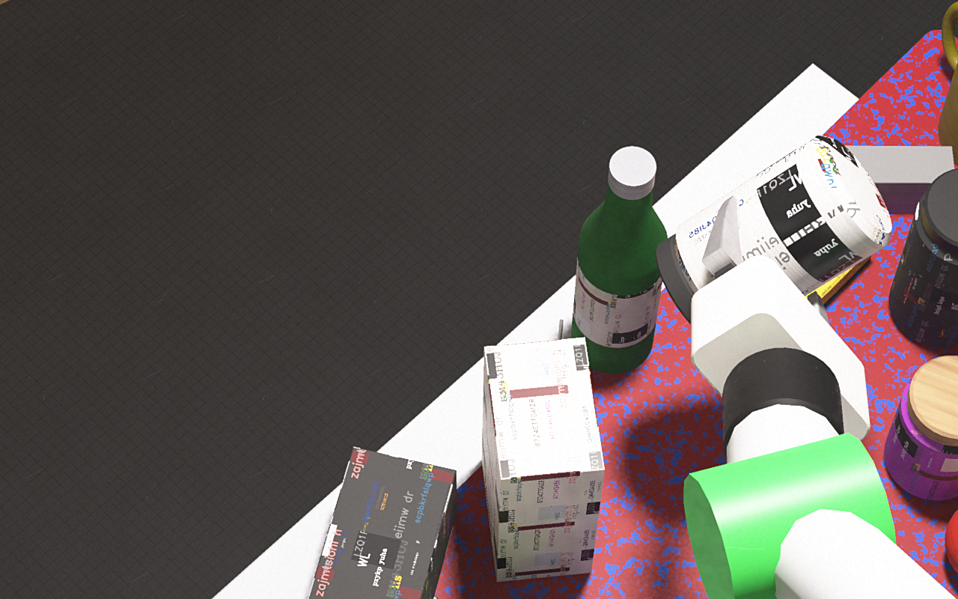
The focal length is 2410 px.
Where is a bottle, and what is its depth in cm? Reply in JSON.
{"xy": [620, 268], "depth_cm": 160.4}
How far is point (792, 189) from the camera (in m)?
1.47
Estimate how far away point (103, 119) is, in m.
2.92
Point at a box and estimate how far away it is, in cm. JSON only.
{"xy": [541, 458], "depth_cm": 151.2}
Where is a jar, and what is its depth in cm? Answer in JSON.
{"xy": [788, 222], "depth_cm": 147.1}
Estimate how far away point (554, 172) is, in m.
2.89
